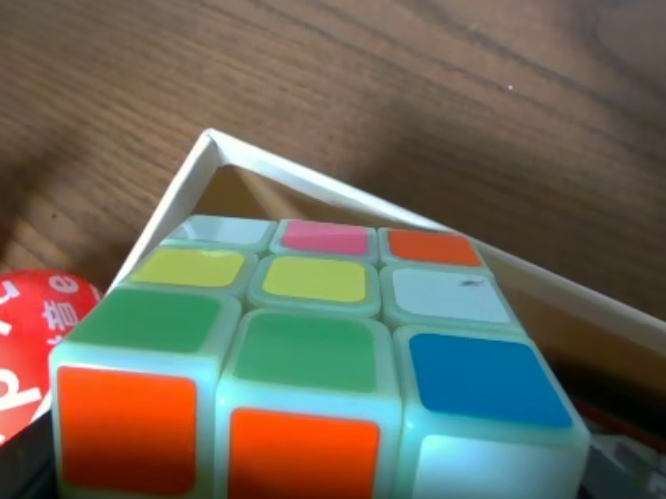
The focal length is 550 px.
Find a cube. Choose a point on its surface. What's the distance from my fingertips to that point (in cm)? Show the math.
Where the fingertips would meet: pixel (299, 411), depth ~ 9.5 cm
Cube: pixel (307, 395), depth ~ 5.8 cm
Ahead = object depth - fingertip depth = 5.8 - 9.5 = -3.7 cm
Right of the fingertips ~ 0.1 cm
Down from the fingertips ~ -1.5 cm
Straight-line distance = sqrt(ahead**2 + right**2 + down**2) = sqrt((-3.7)**2 + 0.1**2 + (-1.5)**2) = 4.0 cm
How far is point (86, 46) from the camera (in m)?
0.266
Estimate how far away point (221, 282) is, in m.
0.080
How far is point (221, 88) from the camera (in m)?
0.246
